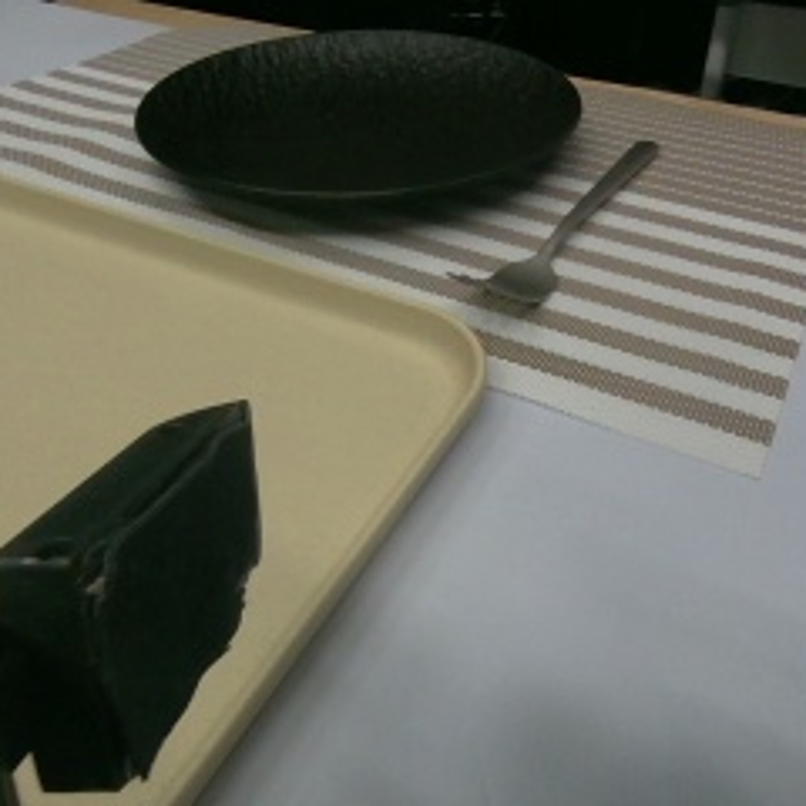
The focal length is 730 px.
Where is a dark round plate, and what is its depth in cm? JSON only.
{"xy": [350, 112], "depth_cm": 37.3}
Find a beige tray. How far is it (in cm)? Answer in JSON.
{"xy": [11, 324], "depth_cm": 24.6}
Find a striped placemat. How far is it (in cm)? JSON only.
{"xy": [656, 350], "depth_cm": 24.6}
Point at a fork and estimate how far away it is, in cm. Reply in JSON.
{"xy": [522, 280], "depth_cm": 27.3}
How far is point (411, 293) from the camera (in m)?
0.27
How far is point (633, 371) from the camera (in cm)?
23.8
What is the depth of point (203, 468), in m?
0.08
